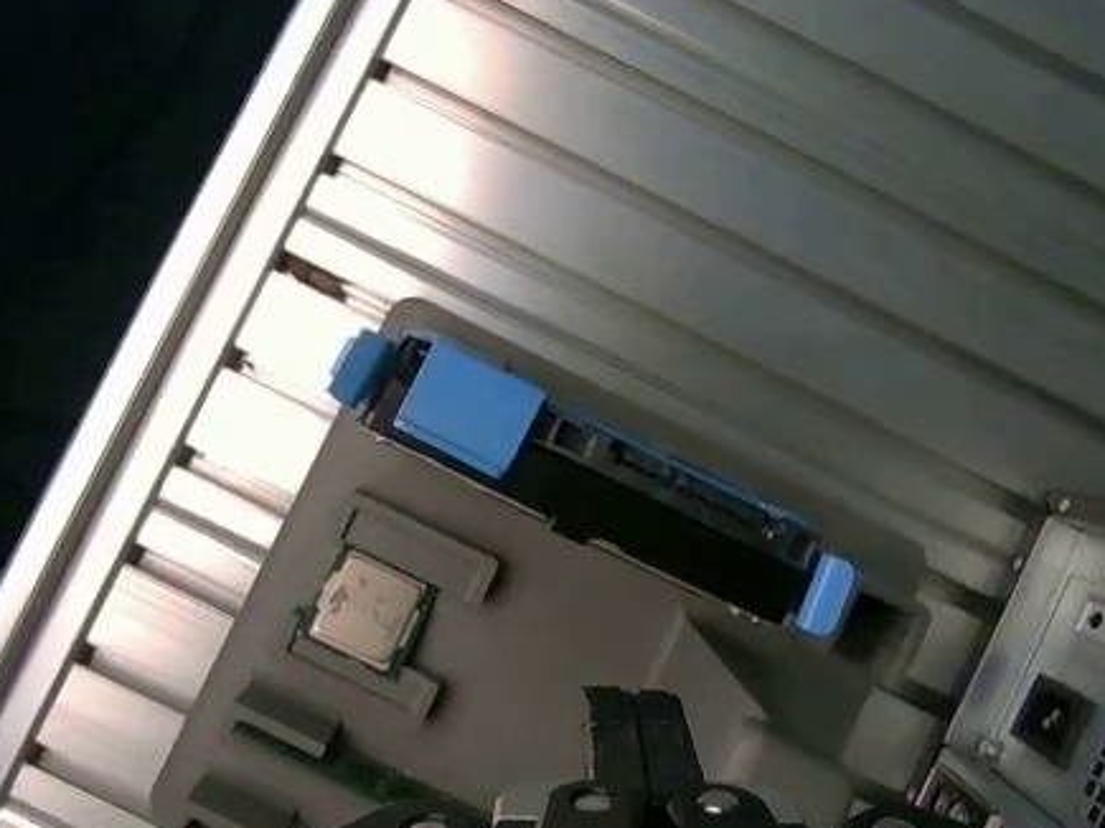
What would you say the width of the processor chip is (cm)? ~3.4 cm
Give me the depth of the processor chip. I need it in cm. ~34.8 cm
